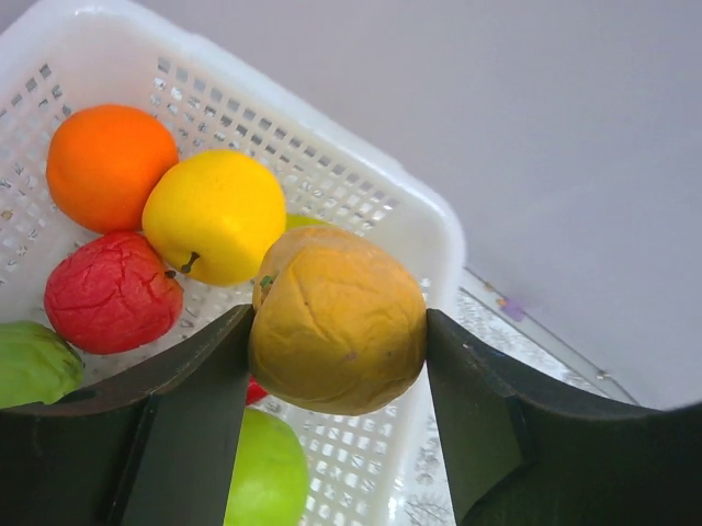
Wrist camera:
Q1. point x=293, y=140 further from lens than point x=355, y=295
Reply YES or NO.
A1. YES

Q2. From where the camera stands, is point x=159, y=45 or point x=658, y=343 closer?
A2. point x=159, y=45

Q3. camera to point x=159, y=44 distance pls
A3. 9.2 inches

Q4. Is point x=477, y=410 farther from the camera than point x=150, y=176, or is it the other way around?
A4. point x=150, y=176

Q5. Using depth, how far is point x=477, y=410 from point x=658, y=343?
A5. 16.5 inches

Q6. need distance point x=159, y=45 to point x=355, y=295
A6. 7.9 inches

